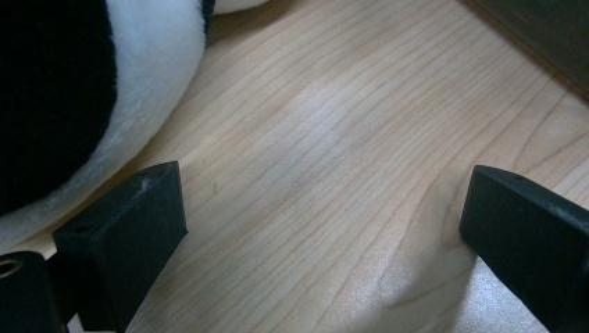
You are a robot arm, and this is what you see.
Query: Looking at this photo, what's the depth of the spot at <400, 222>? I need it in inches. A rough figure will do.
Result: Close to 4 in.
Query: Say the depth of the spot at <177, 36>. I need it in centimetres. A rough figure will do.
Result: The depth is 7 cm.
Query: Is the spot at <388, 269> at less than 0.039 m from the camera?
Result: no
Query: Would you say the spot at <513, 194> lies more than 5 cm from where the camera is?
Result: yes
